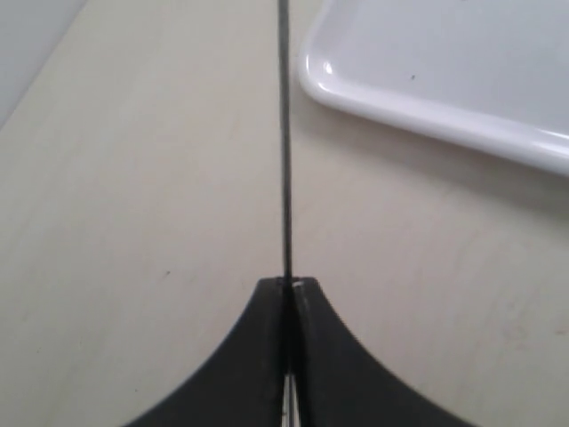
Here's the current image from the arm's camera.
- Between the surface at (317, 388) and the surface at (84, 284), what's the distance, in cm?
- 22.0cm
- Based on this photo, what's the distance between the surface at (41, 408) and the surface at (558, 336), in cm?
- 24.5cm
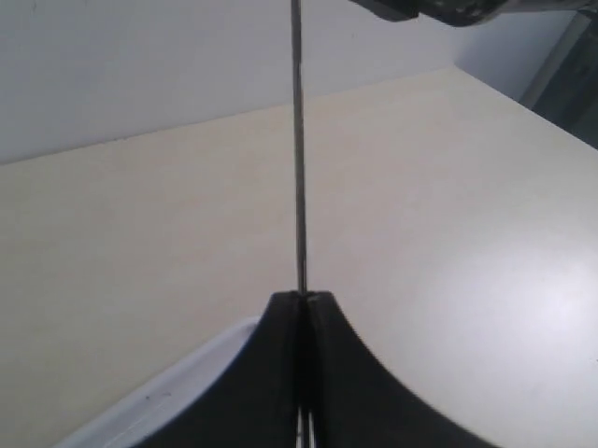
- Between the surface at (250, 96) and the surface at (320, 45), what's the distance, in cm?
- 10.6cm
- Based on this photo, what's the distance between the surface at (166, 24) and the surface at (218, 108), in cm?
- 12.0cm
